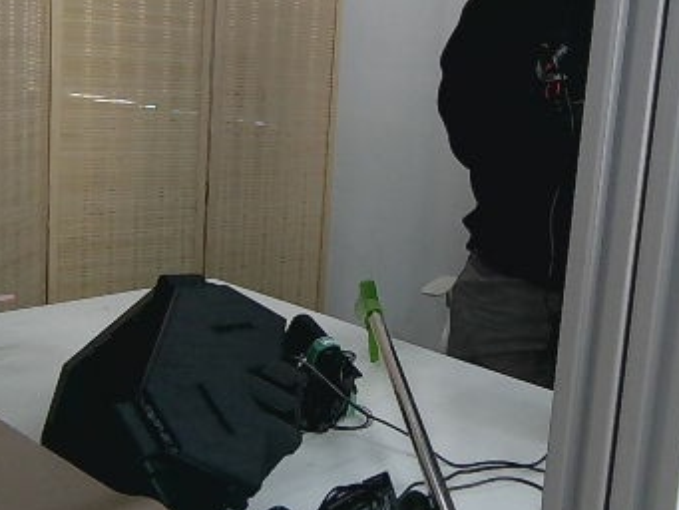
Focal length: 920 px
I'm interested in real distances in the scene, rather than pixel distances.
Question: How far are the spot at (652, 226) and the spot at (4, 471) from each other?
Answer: about 0.558 meters

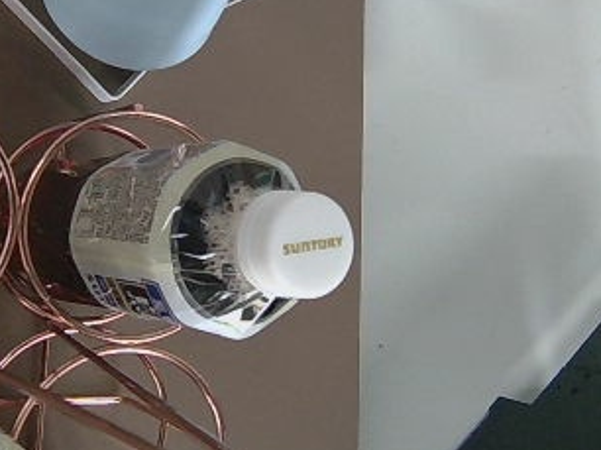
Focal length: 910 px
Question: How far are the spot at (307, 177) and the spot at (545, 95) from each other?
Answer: about 0.304 meters

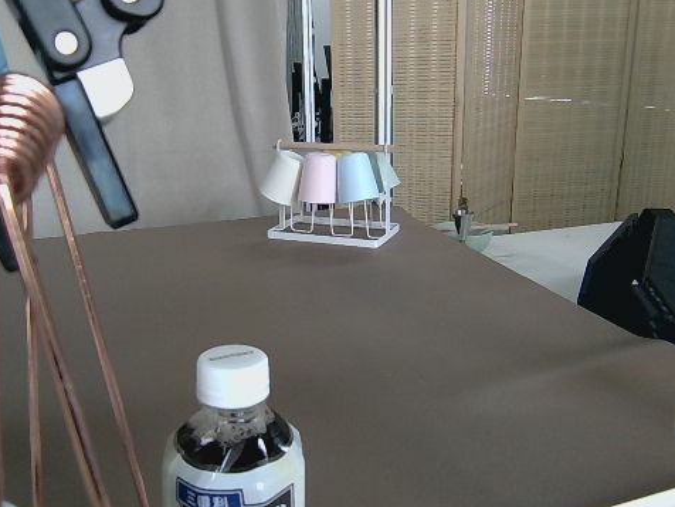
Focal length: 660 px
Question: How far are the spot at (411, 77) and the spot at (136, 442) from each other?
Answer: about 1.529 meters

